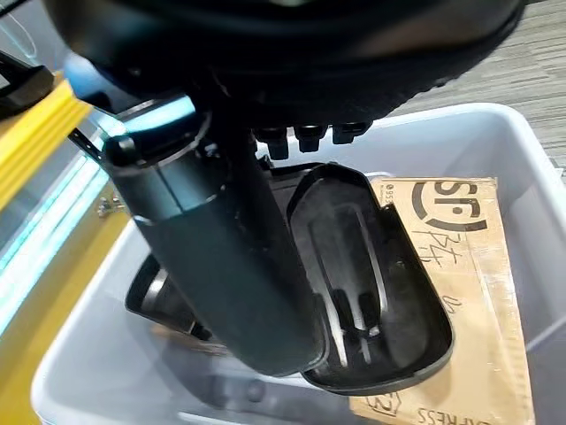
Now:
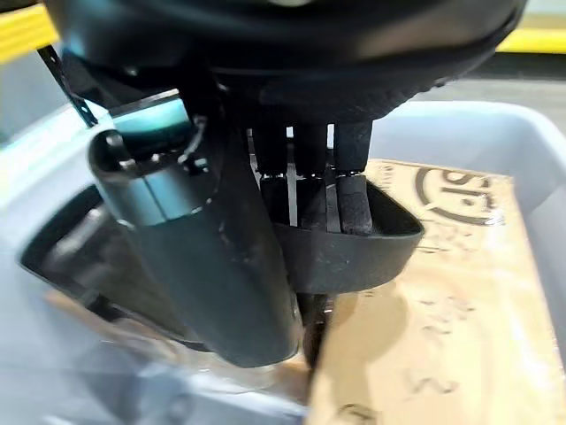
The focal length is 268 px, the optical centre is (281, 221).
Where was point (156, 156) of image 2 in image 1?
moved
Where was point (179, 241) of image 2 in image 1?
on the gripper
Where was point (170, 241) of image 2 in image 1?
on the gripper
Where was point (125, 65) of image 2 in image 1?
on the gripper
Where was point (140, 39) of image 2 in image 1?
on the gripper
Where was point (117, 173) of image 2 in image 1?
on the gripper
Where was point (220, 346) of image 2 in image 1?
on the gripper
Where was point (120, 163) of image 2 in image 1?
on the gripper
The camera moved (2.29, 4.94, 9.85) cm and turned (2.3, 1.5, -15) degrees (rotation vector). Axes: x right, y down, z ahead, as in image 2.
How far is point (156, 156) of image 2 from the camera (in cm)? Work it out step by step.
Same point in image 1: it moved, so can't triangulate
Depth ≈ 5.5 cm
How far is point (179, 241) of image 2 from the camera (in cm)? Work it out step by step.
Same point in image 1: it moves with the camera, so can't triangulate
Depth ≈ 6.2 cm
